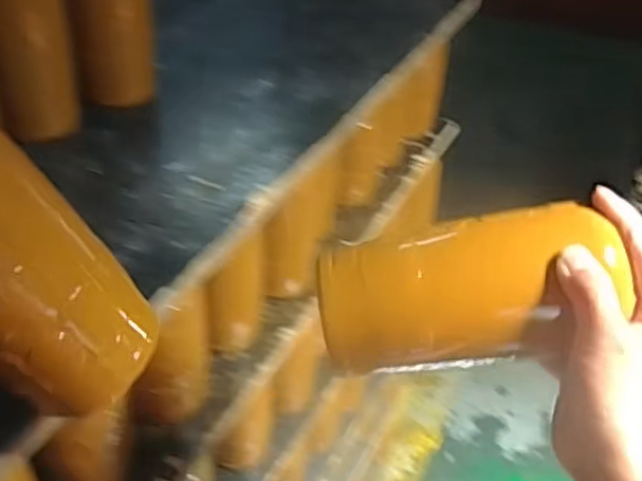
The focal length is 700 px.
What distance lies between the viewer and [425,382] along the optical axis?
1752 mm

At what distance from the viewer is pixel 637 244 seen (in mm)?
381

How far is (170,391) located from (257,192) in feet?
0.643

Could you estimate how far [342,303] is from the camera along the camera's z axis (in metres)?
0.389

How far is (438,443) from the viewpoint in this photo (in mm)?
1644

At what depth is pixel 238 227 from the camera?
0.543 metres

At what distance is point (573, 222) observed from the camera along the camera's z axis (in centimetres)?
38.8

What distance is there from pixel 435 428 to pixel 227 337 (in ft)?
3.490

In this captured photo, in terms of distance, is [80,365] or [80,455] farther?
[80,455]

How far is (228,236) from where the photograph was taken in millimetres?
532

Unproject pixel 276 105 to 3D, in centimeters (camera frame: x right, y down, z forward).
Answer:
(-4.6, -13.3, 68.6)

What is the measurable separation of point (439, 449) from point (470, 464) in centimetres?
7.3

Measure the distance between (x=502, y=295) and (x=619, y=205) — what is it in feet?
0.262

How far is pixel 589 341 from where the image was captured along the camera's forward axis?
0.353 metres

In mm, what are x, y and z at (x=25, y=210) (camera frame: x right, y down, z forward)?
(-143, -14, 324)

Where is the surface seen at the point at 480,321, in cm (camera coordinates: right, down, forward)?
(8.2, 4.3, 37.7)

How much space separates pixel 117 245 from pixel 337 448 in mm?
695

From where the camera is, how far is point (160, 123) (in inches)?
26.00

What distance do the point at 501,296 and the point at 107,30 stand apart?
45.0 cm
